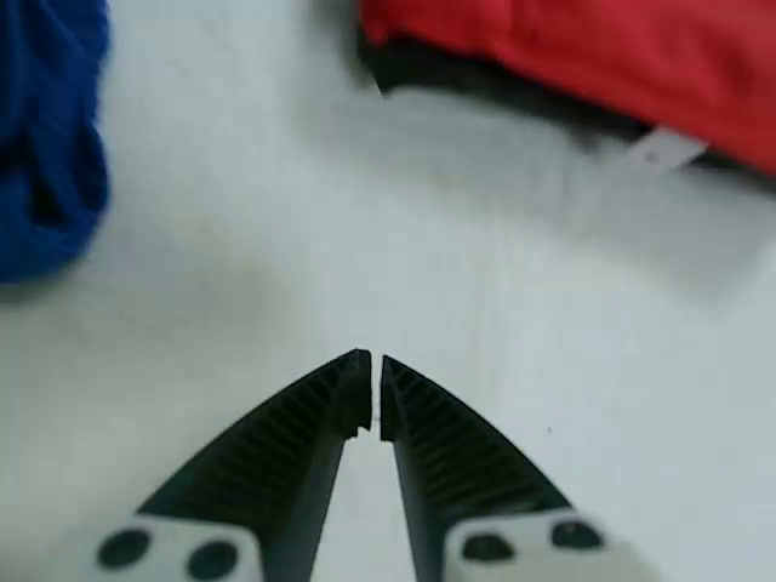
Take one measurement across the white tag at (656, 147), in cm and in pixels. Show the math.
Actual span ≈ 1.8 cm
Opposite edges: (635, 141), (693, 160)
Span in the image = √((693 - 635)² + (160 - 141)²) = 61 px
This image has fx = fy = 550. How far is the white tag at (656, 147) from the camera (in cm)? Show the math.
Depth = focal length · actual span / span in the image = 550 · 1.8 / 61 = 16.2 cm
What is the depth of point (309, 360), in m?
0.168
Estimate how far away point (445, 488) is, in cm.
8.8
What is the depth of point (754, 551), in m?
0.190
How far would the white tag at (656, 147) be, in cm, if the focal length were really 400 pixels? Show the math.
Depth = focal length · actual span / span in the image = 400 · 1.8 / 61 = 11.8 cm
